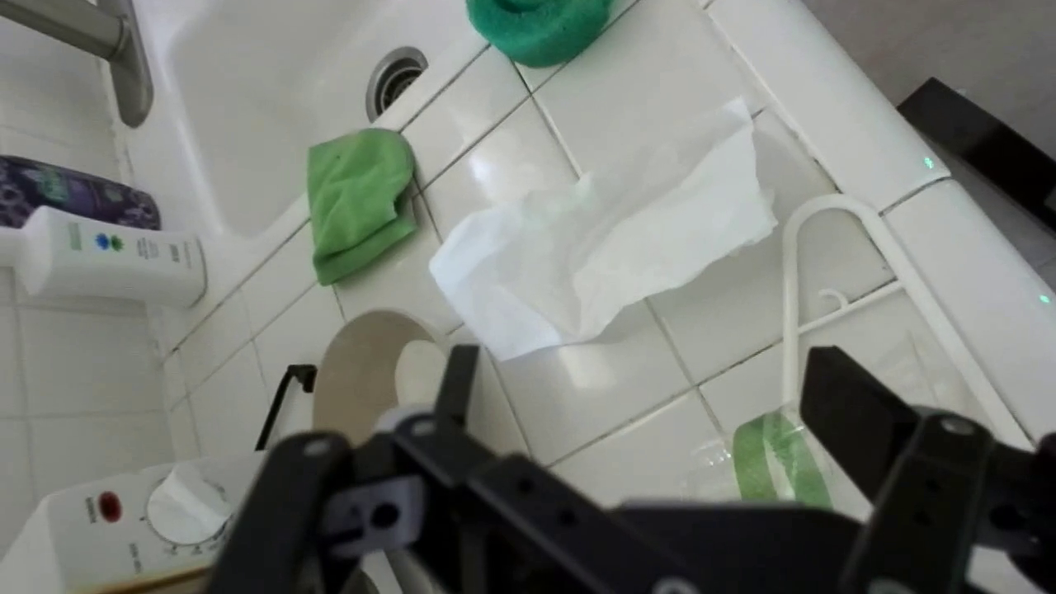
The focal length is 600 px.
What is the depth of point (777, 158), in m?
0.322
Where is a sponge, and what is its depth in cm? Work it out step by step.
Pixel: (539, 30)
Edge pixels: (480, 34), (601, 34)
Apparent size = 601 - 480 = 121 px
Real size ≈ 7.8 cm
Depth = focal length * real size / apparent size = 600 * 7.8 / 121 = 38.7 cm
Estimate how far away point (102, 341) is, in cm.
59.3
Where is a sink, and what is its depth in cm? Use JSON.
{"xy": [256, 132], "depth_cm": 75.8}
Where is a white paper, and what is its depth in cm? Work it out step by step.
Pixel: (610, 247)
Edge pixels: (455, 309), (757, 178)
Apparent size = sqrt((757 - 455)^2 + (309 - 178)^2) = 329 px
Real size ≈ 18.9 cm
Depth = focal length * real size / apparent size = 600 * 18.9 / 329 = 34.5 cm
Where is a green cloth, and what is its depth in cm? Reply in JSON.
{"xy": [355, 198], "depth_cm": 45.9}
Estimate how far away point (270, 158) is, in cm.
73.9
